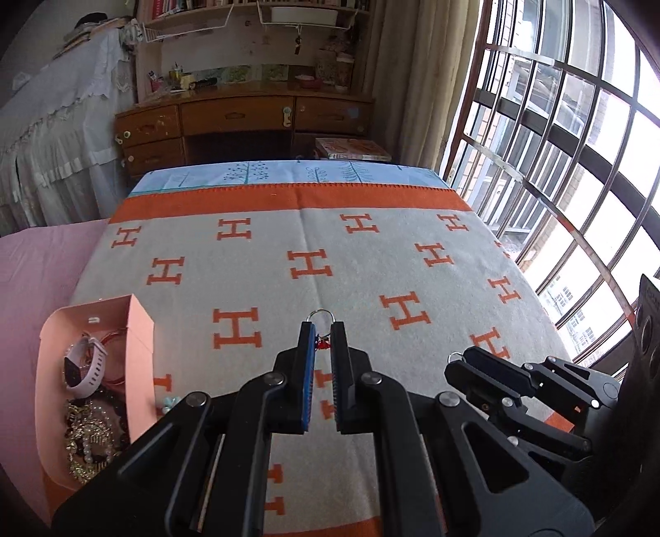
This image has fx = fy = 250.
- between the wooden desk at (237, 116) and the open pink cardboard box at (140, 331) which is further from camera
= wooden desk
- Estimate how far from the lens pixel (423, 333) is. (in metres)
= 0.238
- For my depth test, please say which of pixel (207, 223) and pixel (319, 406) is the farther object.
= pixel (207, 223)
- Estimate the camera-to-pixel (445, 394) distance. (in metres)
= 0.064
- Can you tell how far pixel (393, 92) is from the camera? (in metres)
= 0.829
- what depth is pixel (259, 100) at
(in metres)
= 0.867
